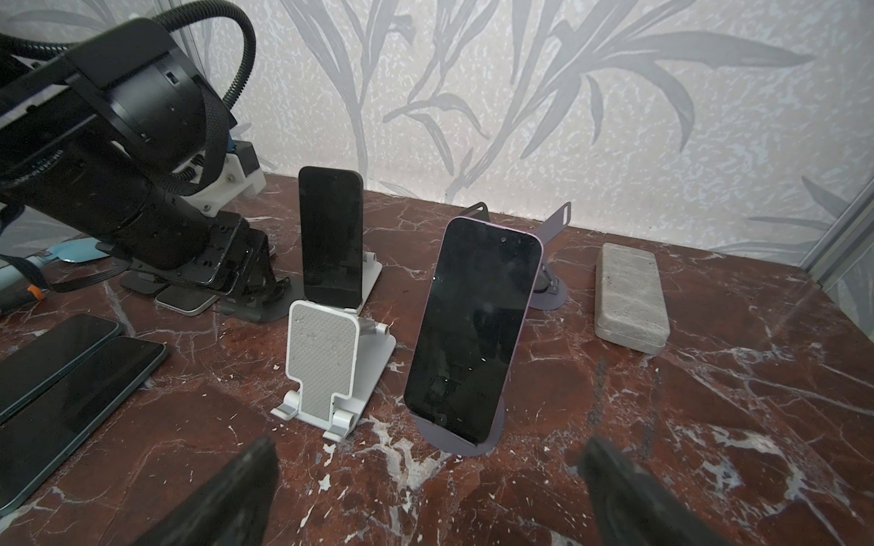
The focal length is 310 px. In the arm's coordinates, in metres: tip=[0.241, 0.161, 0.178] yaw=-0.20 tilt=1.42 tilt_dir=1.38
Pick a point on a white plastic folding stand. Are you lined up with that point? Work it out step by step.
White plastic folding stand: at (377, 352)
Going straight down, the gripper lands: below the image
Offset right in the image ≈ -0.057 m
Offset up in the image ≈ 0.172 m
Image right, in the arm's axes = (cos(yaw), sin(yaw)) = (cos(-0.20), sin(-0.20)) = (0.980, -0.199)
Image up, in the arm's axes = (-sin(yaw), cos(yaw)) = (0.199, 0.980)
Move = offset right × image right + offset up × image up = -0.057 × (0.980, -0.199) + 0.172 × (0.199, 0.980) = (-0.022, 0.180) m
New position = tip + move = (0.241, 0.161) + (-0.022, 0.180) = (0.219, 0.341) m
Length of the move = √((-0.022)² + 0.180²) = 0.181 m
Lined up (within 0.02 m)? 0.181 ≥ 0.02, so no
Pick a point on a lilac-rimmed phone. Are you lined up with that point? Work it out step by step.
Lilac-rimmed phone: at (473, 331)
Going straight down, the gripper lands: below the image
Offset right in the image ≈ 0.031 m
Offset up in the image ≈ 0.110 m
Image right, in the arm's axes = (cos(yaw), sin(yaw)) = (cos(-0.20), sin(-0.20)) = (0.980, -0.199)
Image up, in the arm's axes = (-sin(yaw), cos(yaw)) = (0.199, 0.980)
Move = offset right × image right + offset up × image up = 0.031 × (0.980, -0.199) + 0.110 × (0.199, 0.980) = (0.052, 0.102) m
New position = tip + move = (0.241, 0.161) + (0.052, 0.102) = (0.293, 0.263) m
Length of the move = √(0.052² + 0.102²) = 0.114 m
Lined up (within 0.02 m)? 0.114 ≥ 0.02, so no
